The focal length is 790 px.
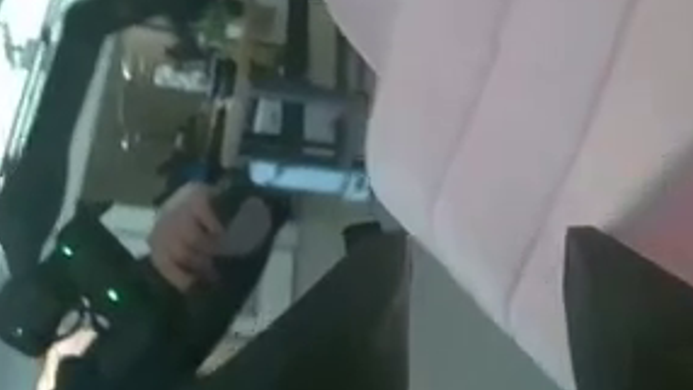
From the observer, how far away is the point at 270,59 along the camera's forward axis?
140.82 inches

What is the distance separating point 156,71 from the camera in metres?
3.640

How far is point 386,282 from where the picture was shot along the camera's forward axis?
94 mm

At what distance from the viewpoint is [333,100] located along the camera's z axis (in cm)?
362.4

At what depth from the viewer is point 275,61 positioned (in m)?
3.586

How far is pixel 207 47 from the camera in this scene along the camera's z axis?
3.604 m

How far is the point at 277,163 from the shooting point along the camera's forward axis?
3656mm
